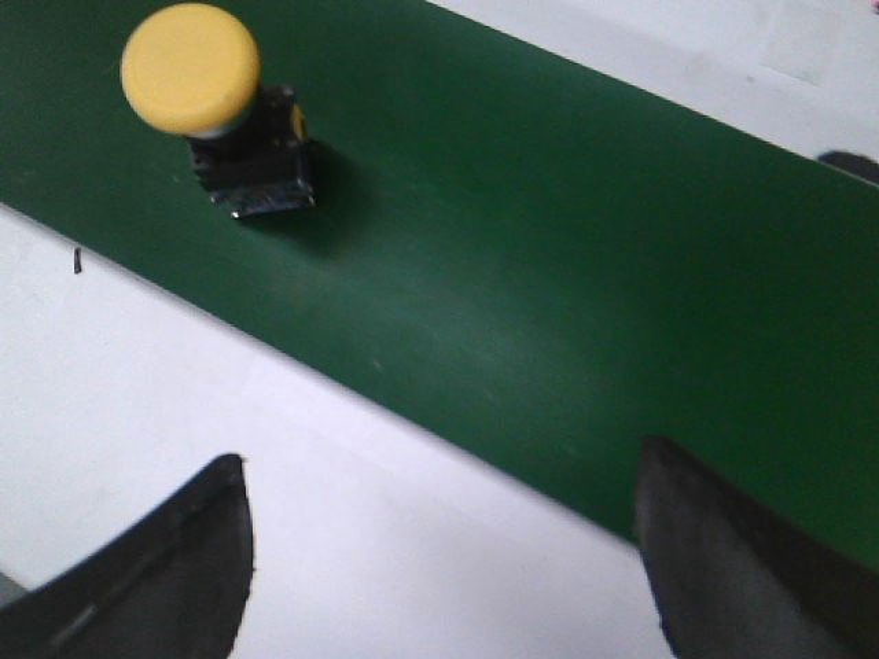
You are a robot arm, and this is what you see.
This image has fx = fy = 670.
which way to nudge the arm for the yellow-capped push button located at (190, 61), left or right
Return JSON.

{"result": "left"}

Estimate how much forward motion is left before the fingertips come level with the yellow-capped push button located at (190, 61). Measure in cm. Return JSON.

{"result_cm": 10.9}

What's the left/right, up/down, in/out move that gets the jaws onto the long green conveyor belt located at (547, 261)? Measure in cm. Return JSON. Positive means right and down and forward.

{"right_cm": 3.7, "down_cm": -0.2, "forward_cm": 14.0}

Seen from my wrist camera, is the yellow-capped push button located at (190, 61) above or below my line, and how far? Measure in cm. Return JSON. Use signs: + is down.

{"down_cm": -7.0}

